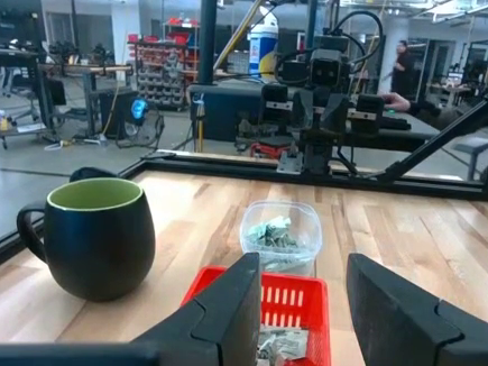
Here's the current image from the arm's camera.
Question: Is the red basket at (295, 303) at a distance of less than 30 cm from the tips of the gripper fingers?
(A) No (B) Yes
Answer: B

